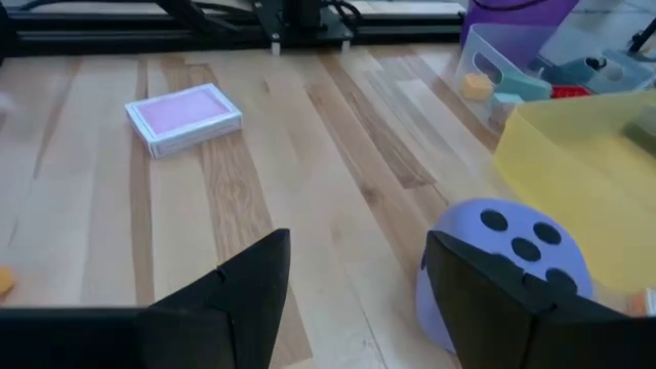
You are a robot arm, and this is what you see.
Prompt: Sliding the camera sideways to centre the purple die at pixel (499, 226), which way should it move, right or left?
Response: Right

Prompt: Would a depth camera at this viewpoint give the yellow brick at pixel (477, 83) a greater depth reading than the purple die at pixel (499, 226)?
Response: Yes

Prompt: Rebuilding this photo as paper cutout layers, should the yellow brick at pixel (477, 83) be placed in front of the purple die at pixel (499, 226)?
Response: No

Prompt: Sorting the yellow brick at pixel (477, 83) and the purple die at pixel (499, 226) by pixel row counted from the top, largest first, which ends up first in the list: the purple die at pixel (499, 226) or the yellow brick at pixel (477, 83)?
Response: The purple die

